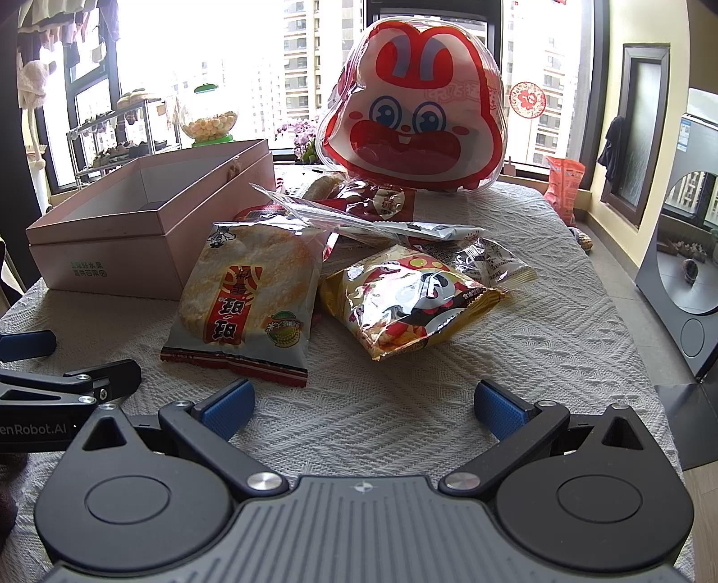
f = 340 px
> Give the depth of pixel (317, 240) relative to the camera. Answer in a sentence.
It's 18.4 cm away.
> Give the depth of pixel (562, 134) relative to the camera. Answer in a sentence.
It's 169.1 cm away.
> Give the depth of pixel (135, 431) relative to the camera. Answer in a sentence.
It's 6.3 cm away.
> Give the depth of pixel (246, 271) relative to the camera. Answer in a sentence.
It's 16.8 cm away.
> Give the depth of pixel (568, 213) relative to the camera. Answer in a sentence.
It's 153.8 cm away.
